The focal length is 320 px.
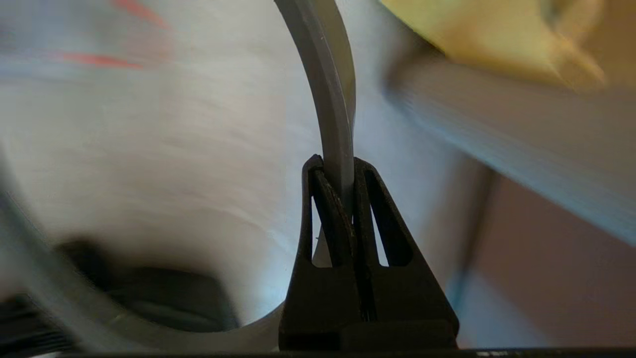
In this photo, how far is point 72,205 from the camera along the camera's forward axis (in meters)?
0.55

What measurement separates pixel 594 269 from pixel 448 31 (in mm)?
558

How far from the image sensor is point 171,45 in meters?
0.50

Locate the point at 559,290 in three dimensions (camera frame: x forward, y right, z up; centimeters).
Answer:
(70.7, 54.0, -24.7)

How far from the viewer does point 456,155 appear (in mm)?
816

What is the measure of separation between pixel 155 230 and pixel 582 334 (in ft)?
2.99

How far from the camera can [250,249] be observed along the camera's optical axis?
0.72 m

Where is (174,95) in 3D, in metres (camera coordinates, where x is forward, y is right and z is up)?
(0.528, -0.240, 0.140)

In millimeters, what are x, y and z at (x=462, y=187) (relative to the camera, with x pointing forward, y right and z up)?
(877, 397, -21)

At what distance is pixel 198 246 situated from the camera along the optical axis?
67.6 centimetres

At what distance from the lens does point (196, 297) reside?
2.018ft

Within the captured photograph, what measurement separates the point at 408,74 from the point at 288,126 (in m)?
0.24

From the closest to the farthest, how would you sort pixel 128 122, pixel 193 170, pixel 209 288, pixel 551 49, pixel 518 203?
pixel 551 49, pixel 128 122, pixel 193 170, pixel 209 288, pixel 518 203

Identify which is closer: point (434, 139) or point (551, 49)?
point (551, 49)

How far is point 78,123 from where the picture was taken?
1.627 feet

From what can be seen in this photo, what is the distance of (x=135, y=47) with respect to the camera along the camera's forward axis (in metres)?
0.48

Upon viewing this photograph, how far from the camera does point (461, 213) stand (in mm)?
923

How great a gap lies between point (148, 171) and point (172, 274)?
237 mm

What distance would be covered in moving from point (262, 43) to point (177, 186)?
0.996ft

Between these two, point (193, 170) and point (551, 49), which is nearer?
point (551, 49)

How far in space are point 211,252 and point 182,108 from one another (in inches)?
12.49

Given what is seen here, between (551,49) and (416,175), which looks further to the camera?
(416,175)

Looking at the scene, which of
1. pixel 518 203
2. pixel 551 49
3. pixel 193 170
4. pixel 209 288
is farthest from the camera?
pixel 518 203
